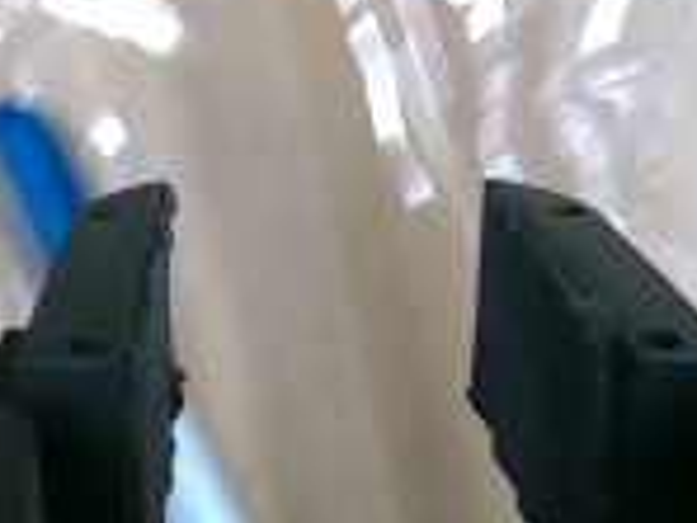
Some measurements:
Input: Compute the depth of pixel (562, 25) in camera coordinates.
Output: Somewhere near 22.2cm.
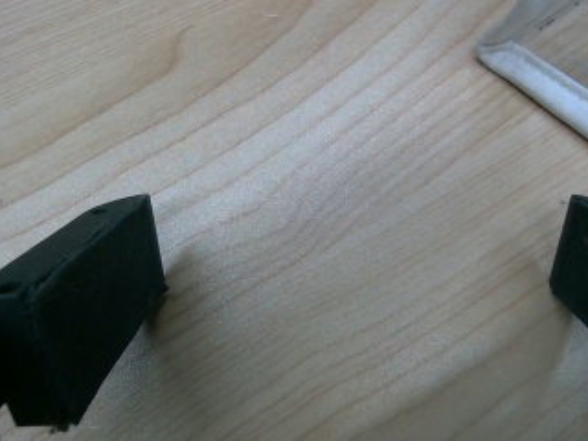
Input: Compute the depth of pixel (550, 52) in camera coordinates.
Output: Somewhere near 11.5cm.
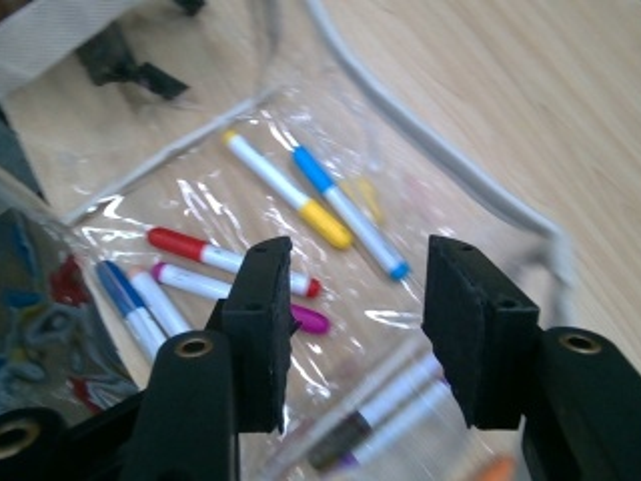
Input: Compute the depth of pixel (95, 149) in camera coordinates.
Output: Somewhere near 35.5cm.
